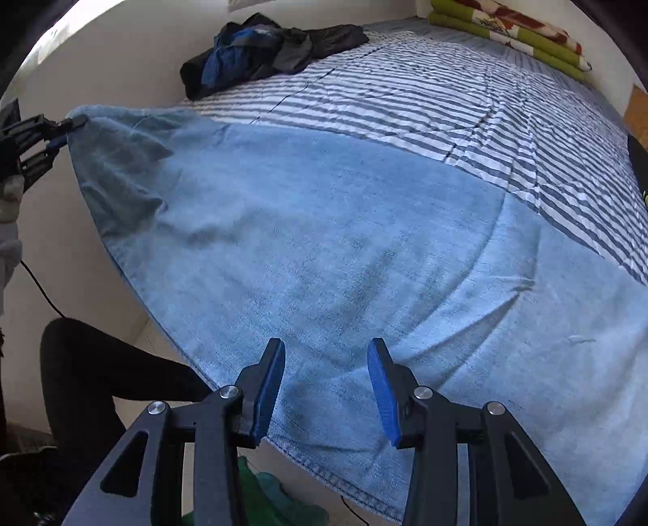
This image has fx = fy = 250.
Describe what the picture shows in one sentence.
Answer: A black gripper's jaws are in front of light-blue denim spread over a bed with a striped sheet, with another gripper holding the fabric at the left and dark clothing and folded fabric further back.
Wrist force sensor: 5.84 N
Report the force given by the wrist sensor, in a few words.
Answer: 5.84 N
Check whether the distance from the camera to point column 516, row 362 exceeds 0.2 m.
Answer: no
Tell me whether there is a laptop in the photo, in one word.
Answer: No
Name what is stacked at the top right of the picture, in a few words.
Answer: Folded green patterned fabric
